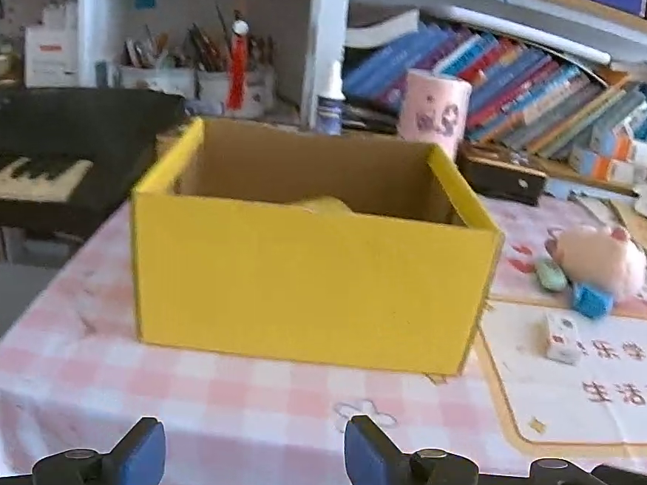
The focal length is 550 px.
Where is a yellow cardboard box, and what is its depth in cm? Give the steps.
Pixel: (314, 274)
Opposite edges: (130, 225), (494, 268)
Size in the image = √((494 - 130)² + (268 - 225)²) = 367 px
True size ≈ 23.6 cm
Distance = focal length × true size / size in the image = 550 × 23.6 / 367 = 35.4 cm
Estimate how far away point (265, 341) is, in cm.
38.0
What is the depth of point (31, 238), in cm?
106.5
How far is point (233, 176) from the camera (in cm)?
53.5
